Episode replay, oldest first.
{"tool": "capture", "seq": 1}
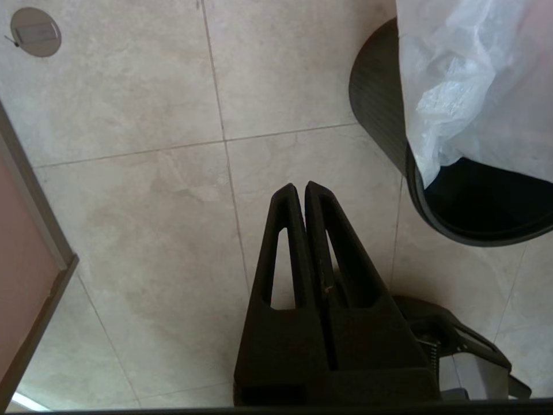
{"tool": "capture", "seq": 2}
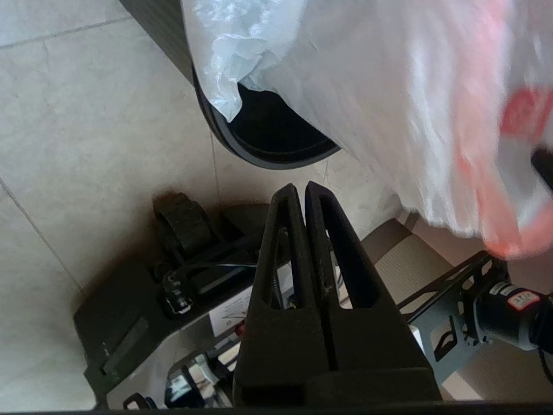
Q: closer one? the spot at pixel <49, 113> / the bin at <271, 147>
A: The closer one is the bin at <271, 147>.
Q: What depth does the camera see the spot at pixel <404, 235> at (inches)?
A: Roughly 57.1 inches from the viewpoint.
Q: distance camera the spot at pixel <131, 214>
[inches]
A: It's 25.5 inches away.
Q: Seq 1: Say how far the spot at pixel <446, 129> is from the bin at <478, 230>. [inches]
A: Around 6.1 inches, point to point.
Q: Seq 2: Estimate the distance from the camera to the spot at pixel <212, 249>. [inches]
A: Close to 22.9 inches.
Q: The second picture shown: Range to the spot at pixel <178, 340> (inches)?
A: Its depth is about 19.6 inches.
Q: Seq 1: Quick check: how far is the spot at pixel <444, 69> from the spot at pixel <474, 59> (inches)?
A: It's about 0.9 inches.
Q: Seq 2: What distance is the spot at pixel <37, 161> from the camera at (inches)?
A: The camera is 19.4 inches from the spot at pixel <37, 161>.
